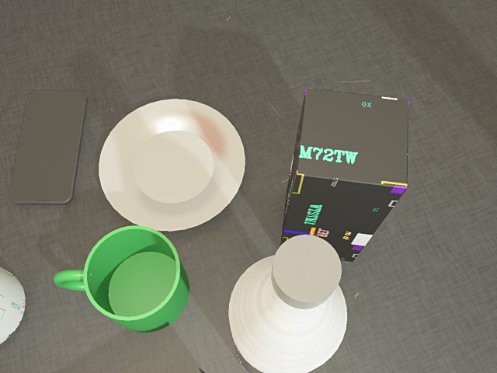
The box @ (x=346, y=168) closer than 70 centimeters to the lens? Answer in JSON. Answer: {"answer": true}
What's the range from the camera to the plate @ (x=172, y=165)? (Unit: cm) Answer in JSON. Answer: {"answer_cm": 57.1}
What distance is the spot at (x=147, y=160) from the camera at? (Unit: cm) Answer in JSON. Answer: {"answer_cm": 57.3}
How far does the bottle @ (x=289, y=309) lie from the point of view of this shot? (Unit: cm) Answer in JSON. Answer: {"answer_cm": 24.5}
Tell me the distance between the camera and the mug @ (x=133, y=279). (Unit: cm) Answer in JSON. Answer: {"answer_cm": 52.1}
